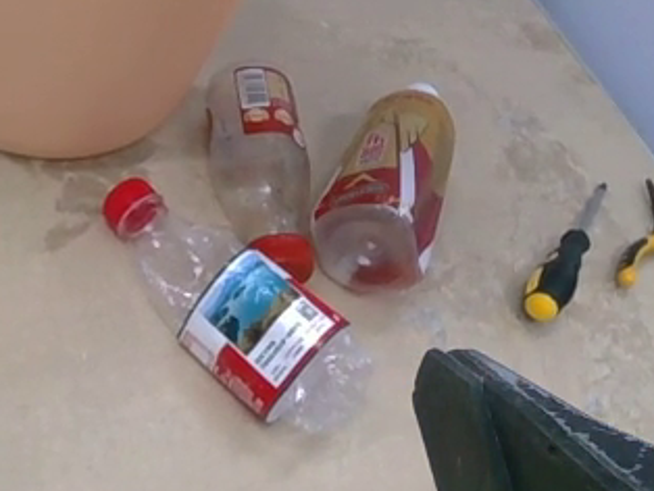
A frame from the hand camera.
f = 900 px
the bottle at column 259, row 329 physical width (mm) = 65
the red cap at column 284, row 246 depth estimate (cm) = 50.7
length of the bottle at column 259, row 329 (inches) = 7.1
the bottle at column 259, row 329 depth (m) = 0.450
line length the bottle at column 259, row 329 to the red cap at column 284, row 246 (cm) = 7.2
